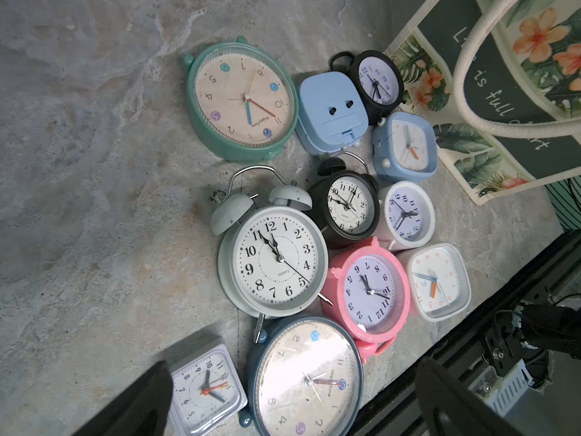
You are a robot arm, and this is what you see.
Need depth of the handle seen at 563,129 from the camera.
The handle seen at 563,129 is at a depth of 27.3cm.
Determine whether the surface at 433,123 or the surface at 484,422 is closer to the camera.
Comparing the surface at 433,123 with the surface at 484,422, the nearer to the camera is the surface at 484,422.
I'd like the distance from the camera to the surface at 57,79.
From the lens, the surface at 57,79 is about 25.9cm away.
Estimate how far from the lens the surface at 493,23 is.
The depth of the surface at 493,23 is 25.7cm.
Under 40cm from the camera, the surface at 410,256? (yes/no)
Yes
